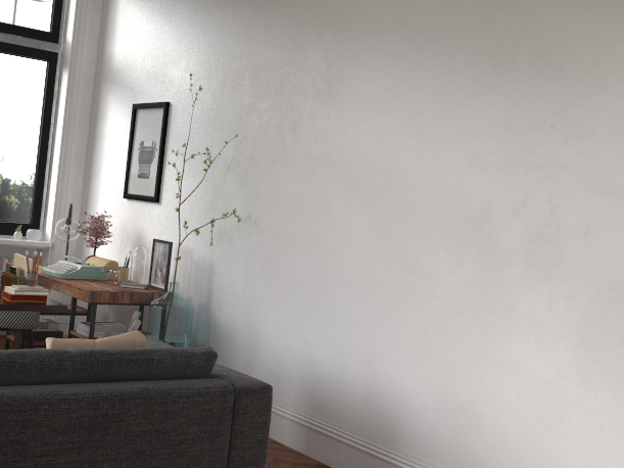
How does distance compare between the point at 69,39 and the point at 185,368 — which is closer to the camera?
the point at 185,368

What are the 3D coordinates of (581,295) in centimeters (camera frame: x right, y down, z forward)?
(119, 27, 396)

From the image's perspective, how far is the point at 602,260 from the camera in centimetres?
388

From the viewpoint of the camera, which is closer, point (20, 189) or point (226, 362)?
point (226, 362)

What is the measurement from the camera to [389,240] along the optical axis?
503cm

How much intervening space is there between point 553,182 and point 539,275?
17.1 inches

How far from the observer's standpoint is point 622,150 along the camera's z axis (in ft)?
12.6

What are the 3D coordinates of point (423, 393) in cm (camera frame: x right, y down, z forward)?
(58, 83, 473)

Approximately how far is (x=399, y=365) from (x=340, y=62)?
1.88m

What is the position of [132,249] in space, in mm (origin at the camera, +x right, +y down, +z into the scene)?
(-1501, 130, 7686)

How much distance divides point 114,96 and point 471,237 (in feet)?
15.3

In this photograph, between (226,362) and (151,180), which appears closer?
(226,362)

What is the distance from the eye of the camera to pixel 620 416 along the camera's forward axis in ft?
12.3

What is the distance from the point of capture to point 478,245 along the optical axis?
448 centimetres

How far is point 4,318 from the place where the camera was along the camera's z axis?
6.65 m

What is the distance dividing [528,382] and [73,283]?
3.74 metres

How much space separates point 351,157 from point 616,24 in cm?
189

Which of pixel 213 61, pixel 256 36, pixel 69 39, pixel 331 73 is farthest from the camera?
pixel 69 39

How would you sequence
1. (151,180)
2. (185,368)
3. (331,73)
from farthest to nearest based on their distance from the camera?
(151,180) > (331,73) > (185,368)

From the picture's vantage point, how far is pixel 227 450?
13.6 ft

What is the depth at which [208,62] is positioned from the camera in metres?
6.85

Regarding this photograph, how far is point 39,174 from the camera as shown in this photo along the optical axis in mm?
8644

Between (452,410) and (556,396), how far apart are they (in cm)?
66
